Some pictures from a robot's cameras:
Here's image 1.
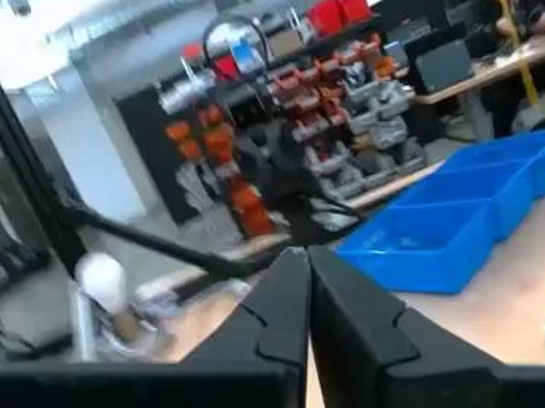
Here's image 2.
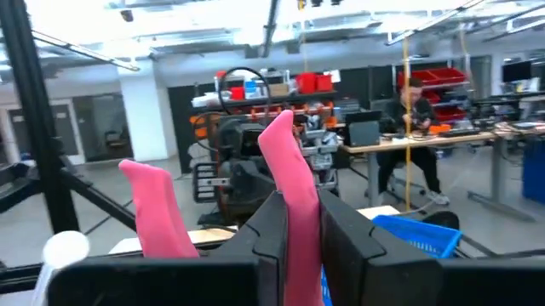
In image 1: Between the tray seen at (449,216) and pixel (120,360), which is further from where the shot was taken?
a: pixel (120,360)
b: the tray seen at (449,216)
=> a
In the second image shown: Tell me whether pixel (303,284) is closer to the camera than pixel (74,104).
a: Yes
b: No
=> a
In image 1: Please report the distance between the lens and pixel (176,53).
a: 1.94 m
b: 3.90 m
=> b
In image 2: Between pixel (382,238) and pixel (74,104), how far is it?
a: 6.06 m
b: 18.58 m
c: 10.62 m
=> a
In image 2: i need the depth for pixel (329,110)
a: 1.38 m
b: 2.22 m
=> b
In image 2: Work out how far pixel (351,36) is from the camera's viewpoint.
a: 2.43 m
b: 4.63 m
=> b
